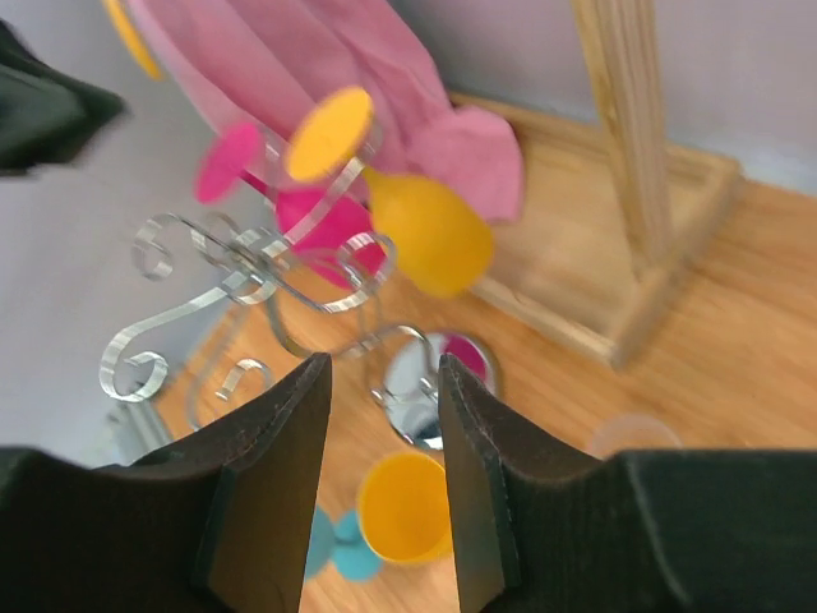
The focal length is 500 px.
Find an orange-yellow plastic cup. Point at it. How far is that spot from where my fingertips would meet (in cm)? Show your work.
Where the fingertips would meet: pixel (383, 368), depth ~ 14.9 cm
Orange-yellow plastic cup: pixel (404, 517), depth ~ 40.1 cm
Forward = object depth - fingertip depth = 40.1 - 14.9 = 25.2 cm
Right of the fingertips ~ 0.6 cm
Down from the fingertips ~ 15.4 cm
Distance = sqrt(forward**2 + right**2 + down**2) = sqrt(25.2**2 + 0.6**2 + 15.4**2) = 29.5 cm
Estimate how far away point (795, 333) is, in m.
0.45
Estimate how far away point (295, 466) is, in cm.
10.2
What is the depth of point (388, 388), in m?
0.60
